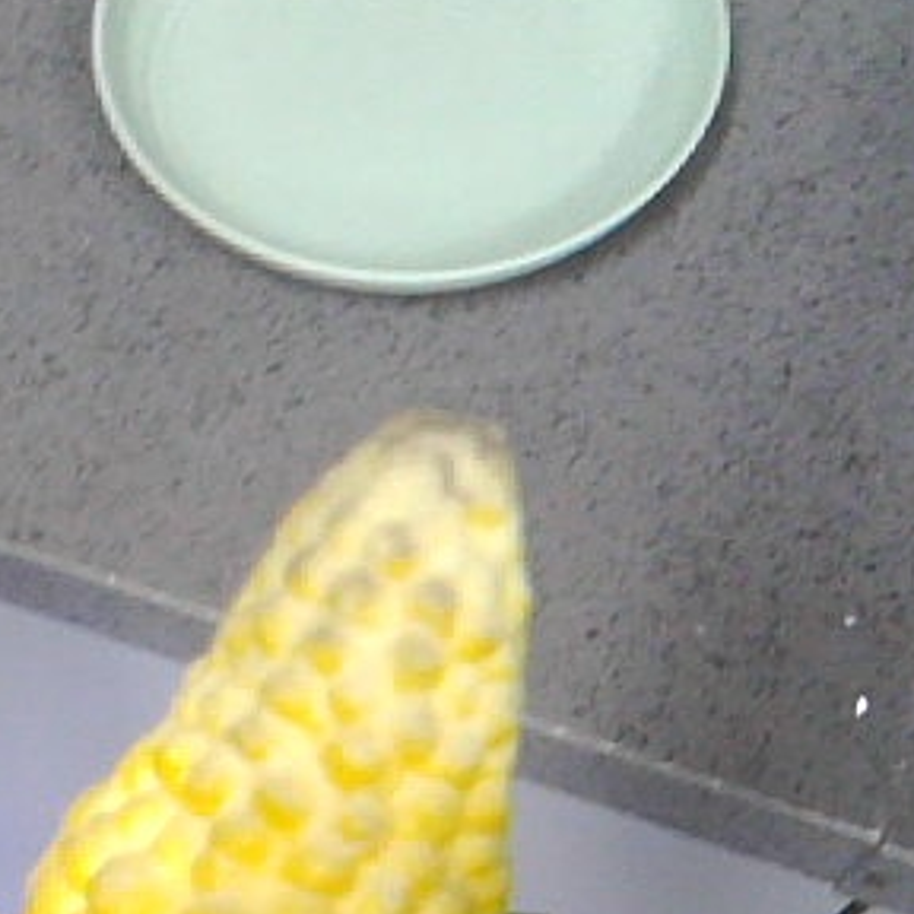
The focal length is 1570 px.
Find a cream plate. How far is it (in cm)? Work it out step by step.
Pixel: (391, 109)
Endpoints: (106, 109), (712, 109)
Apparent size = 712 − 106 = 606 px
Physical size ≈ 18.7 cm
Depth = focal length × physical size / apparent size = 1570 × 18.7 / 606 = 48.4 cm
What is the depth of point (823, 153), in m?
0.497
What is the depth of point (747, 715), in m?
0.426
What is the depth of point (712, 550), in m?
0.441
